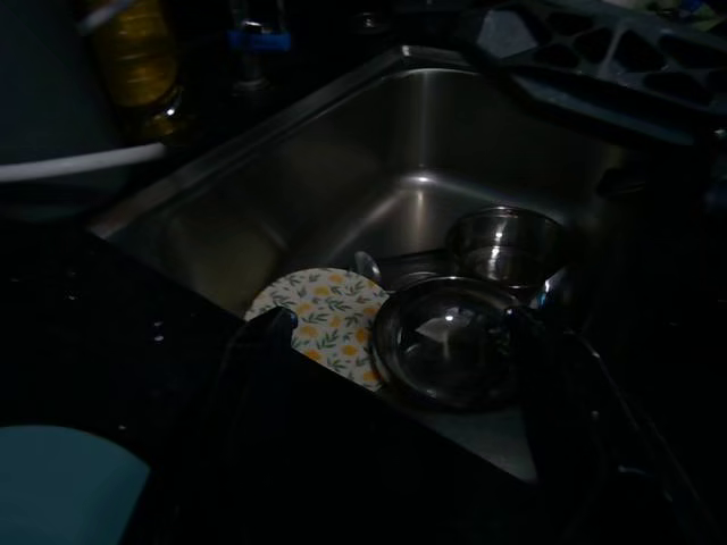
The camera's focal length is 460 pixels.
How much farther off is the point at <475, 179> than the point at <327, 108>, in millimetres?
~131 millimetres
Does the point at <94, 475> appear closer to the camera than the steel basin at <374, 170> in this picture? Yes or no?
yes
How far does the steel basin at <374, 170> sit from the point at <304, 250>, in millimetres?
~162 millimetres
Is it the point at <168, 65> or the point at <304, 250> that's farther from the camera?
the point at <304, 250>
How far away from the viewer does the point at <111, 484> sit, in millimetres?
~185 millimetres
